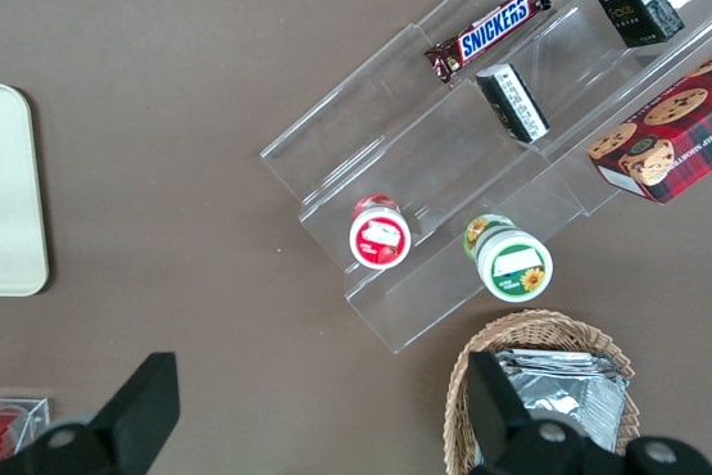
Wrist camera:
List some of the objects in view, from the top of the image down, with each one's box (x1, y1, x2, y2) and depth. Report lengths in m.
chocolate candy bar: [476, 64, 549, 144], 0.427 m
white jar red label: [349, 195, 411, 270], 0.400 m
white jar green label: [490, 244, 548, 299], 0.372 m
silver foil package: [495, 349, 629, 452], 0.581 m

